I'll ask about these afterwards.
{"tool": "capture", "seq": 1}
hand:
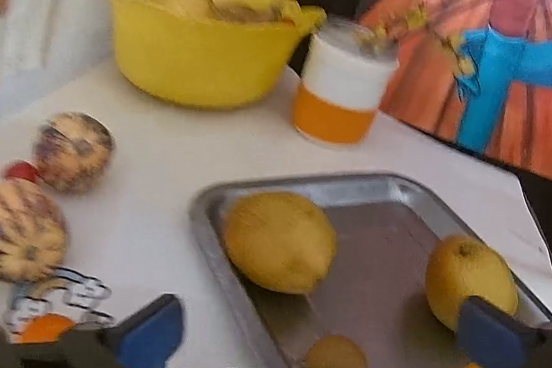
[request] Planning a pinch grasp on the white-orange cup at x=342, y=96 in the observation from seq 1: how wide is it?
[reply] Approximately 0.078 m.
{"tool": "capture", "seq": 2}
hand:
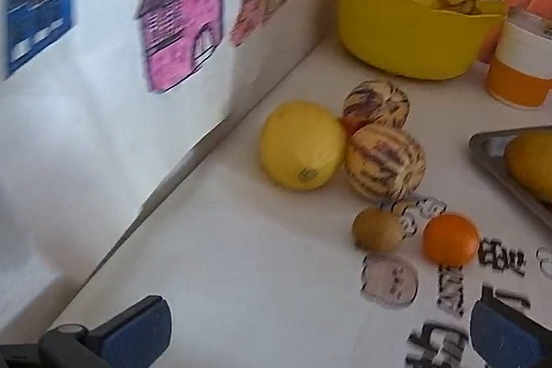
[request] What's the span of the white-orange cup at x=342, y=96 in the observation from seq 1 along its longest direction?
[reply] Approximately 0.112 m.
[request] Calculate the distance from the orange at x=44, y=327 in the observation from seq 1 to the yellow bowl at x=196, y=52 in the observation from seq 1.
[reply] Approximately 0.255 m.
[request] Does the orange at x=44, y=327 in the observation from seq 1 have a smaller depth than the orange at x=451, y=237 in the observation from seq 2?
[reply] Yes.
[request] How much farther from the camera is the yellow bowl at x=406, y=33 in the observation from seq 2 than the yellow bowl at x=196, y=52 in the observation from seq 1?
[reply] 0.095 m.
